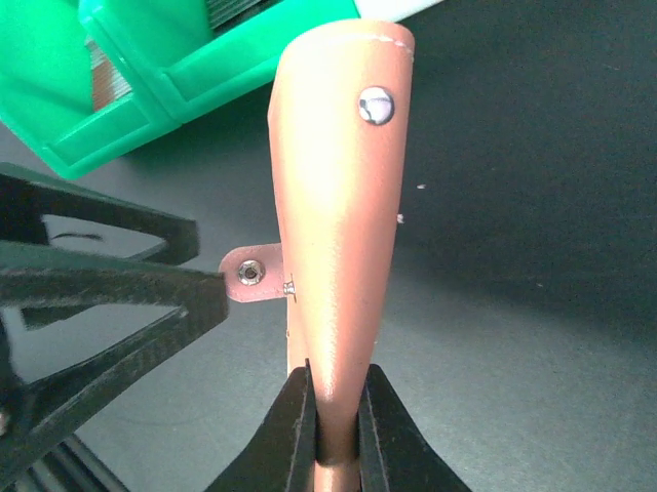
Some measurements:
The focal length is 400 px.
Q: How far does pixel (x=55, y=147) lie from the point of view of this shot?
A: Somewhere near 27.3cm.
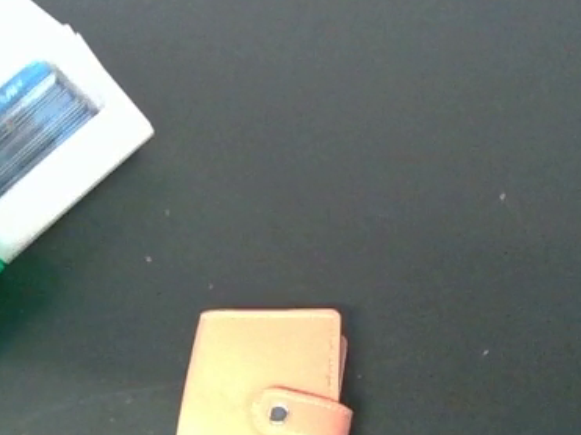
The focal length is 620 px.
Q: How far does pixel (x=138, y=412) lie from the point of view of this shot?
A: Somewhere near 31.2cm.
